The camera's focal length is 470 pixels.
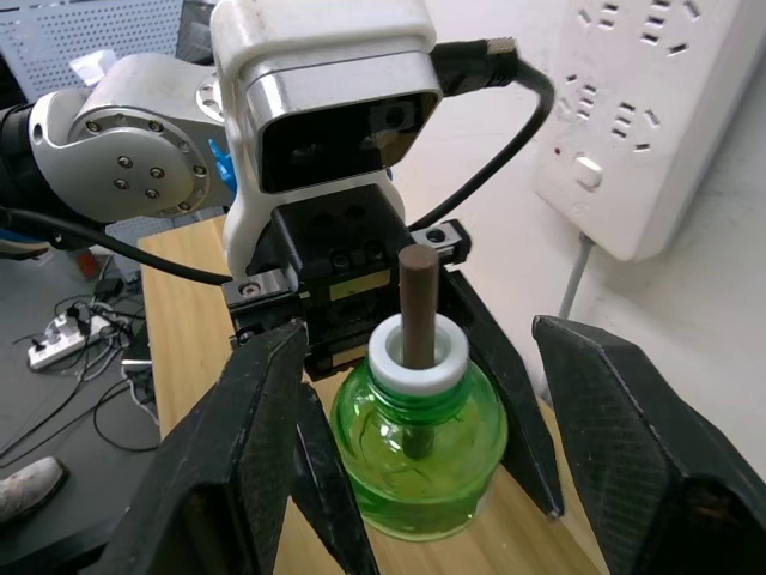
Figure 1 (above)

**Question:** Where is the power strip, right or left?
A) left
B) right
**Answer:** A) left

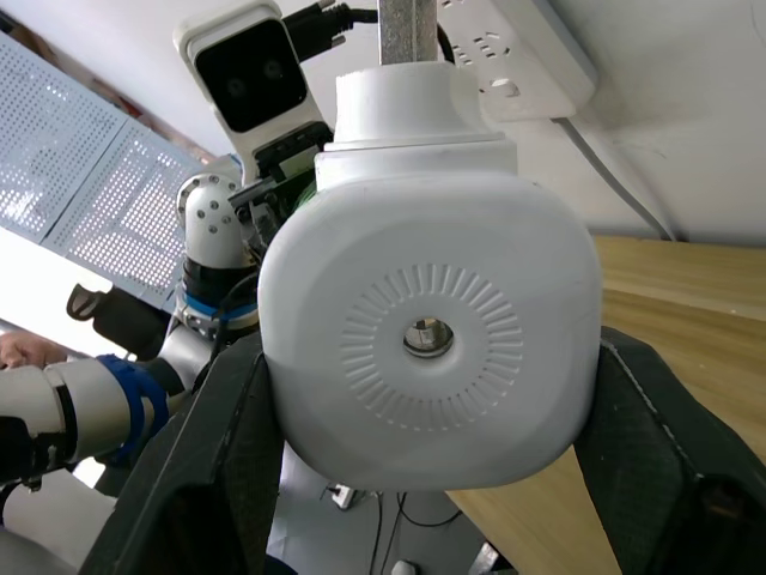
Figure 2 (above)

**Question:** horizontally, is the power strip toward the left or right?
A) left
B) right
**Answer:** B) right

